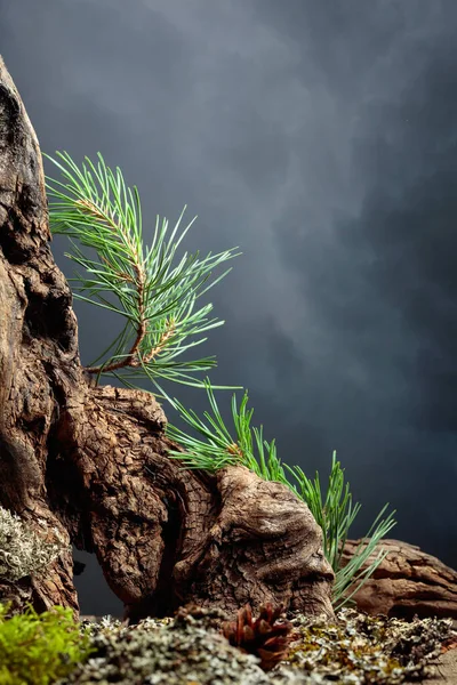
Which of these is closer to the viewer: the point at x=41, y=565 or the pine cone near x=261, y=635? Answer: pine cone near x=261, y=635
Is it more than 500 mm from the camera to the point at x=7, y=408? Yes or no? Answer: yes
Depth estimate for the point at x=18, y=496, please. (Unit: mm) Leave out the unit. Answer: 682
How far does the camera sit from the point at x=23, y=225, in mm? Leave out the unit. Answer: 692
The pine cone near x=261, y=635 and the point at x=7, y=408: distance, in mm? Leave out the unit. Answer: 257
